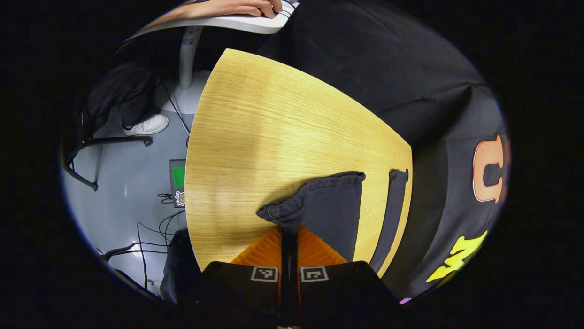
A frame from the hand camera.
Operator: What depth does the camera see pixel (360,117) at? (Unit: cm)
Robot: 25.8 centimetres.
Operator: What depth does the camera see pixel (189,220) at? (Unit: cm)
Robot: 9.5 centimetres.
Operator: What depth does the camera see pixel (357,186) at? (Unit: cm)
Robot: 21.1 centimetres.
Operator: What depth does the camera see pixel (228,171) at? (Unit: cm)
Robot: 11.9 centimetres.
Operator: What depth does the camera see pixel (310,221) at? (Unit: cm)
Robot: 15.9 centimetres.
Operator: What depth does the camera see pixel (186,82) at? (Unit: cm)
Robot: 54.8 centimetres.
